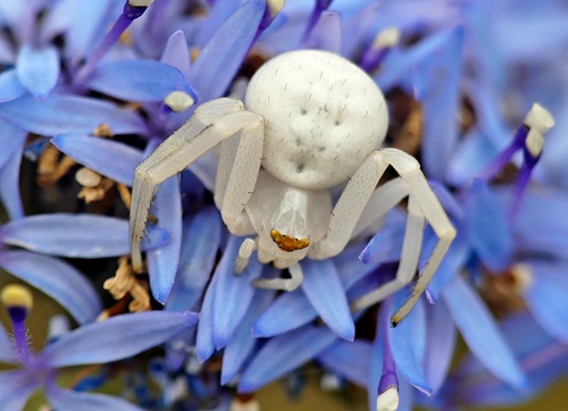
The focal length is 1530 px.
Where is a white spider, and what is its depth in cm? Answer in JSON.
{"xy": [301, 168], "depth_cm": 7.1}
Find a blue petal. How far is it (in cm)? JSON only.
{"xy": [116, 337], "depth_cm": 7.2}
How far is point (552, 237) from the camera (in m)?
0.08
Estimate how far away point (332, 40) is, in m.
0.08
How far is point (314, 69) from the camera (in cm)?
7.1
